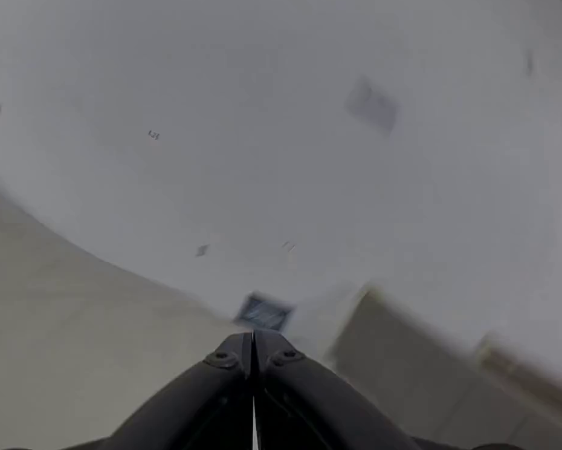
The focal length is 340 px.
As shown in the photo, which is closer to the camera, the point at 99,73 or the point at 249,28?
the point at 99,73

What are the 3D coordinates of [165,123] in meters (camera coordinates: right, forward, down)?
(-0.405, 1.124, -0.354)

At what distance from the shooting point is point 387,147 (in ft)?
4.279

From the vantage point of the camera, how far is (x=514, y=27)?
140.2 centimetres

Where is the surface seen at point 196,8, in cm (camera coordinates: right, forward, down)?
(-31.1, 108.7, -80.9)

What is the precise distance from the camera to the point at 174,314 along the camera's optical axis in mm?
989

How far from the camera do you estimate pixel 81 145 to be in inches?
42.07

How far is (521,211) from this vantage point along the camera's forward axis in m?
1.503

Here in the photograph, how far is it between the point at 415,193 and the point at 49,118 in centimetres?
146.8

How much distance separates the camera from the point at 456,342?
1495 millimetres

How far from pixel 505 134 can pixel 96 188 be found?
6.001 feet

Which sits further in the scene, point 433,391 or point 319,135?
point 319,135

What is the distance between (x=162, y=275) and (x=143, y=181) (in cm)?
34.5

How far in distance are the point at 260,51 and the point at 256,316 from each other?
3.266 ft

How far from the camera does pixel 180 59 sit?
110.4 centimetres

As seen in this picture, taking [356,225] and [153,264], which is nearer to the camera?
[153,264]

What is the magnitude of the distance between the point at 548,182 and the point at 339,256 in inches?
52.07

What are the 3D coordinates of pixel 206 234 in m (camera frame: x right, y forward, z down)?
(-0.262, 1.201, 0.036)

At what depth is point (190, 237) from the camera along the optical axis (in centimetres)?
119.1

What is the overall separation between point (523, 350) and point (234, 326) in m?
1.698

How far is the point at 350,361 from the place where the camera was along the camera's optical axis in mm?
1063
